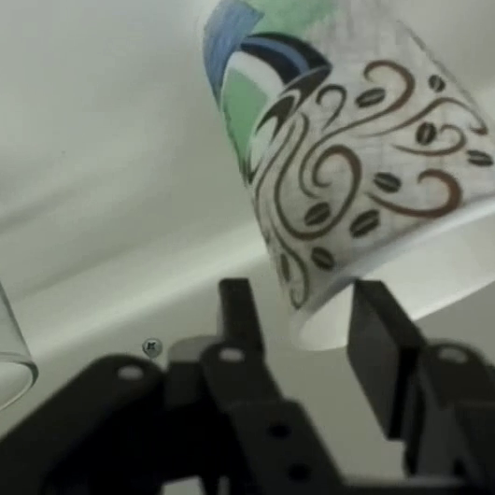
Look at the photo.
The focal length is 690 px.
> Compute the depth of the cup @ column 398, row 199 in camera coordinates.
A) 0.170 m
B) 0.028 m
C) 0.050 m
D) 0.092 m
A
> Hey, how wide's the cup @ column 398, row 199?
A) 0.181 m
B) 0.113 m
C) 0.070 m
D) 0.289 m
C
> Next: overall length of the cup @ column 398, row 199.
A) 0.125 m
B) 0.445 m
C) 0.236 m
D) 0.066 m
A
